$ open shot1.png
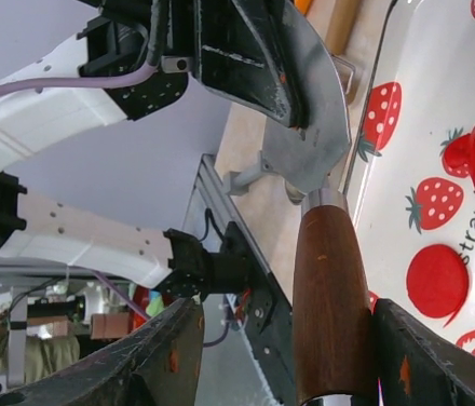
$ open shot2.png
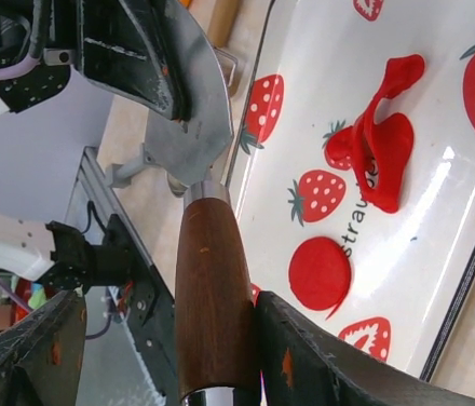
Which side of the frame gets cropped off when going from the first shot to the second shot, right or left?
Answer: left
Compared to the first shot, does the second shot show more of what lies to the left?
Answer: no
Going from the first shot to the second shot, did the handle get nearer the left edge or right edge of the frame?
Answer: left edge
